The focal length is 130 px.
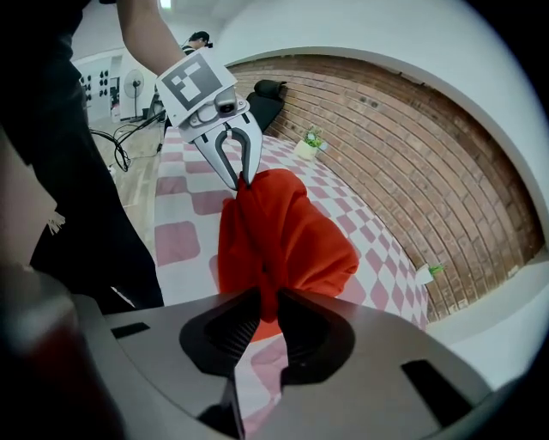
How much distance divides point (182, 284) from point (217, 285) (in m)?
0.046

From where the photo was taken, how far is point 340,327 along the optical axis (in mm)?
43

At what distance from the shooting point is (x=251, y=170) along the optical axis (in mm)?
193

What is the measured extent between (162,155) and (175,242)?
29.6cm

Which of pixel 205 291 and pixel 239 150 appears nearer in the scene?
pixel 205 291

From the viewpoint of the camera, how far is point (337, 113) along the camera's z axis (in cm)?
56.6

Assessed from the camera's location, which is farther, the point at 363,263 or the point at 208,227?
the point at 363,263

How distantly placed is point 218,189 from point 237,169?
0.373 ft

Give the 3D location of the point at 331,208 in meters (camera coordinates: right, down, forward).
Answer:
(0.195, -0.050, 0.398)

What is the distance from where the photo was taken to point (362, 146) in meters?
0.528

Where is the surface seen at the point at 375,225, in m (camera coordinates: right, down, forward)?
(0.444, 0.008, 0.468)

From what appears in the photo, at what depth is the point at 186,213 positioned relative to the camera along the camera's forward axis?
0.200 m

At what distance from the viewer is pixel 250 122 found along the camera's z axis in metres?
0.157

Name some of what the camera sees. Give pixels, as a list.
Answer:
- red cloth (283, 236)
- brick wall (412, 155)

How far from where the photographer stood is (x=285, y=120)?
34.54 inches

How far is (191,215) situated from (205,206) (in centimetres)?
3.2

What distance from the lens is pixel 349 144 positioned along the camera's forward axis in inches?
22.77
